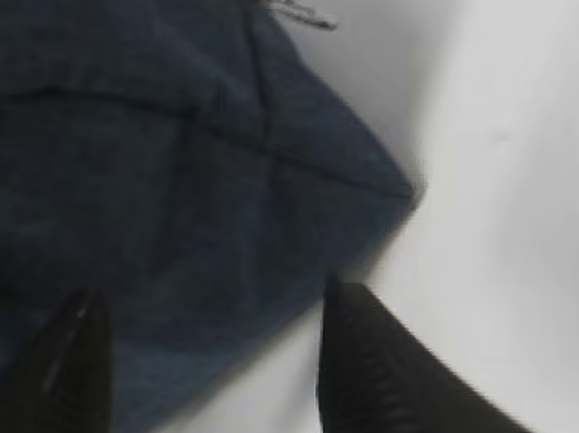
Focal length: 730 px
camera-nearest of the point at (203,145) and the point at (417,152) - The point at (203,145)
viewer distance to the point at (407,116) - 27 centimetres
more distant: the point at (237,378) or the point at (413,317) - The point at (237,378)
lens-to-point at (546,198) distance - 24 centimetres
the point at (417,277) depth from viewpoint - 26 centimetres
